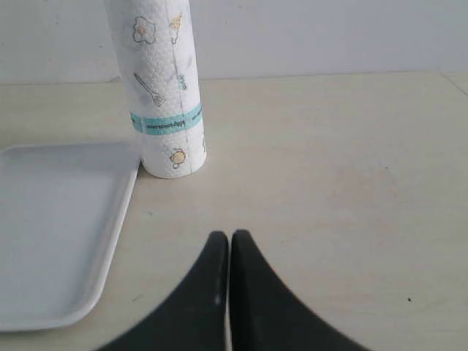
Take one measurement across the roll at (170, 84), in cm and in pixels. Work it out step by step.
Physical span ≈ 7.5 cm
Edge pixels: (127, 90), (198, 81)
Span in pixels = √((198 − 127)² + (90 − 81)²) = 72 px
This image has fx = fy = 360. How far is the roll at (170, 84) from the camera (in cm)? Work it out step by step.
Distance = focal length × physical span ÷ span in pixels = 360 × 7.5 ÷ 72 = 37.5 cm
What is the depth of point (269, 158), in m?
0.446
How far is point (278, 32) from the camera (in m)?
0.604
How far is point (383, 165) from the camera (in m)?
0.425
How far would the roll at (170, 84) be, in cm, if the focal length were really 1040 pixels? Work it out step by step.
Distance = focal length × physical span ÷ span in pixels = 1040 × 7.5 ÷ 72 = 108.3 cm
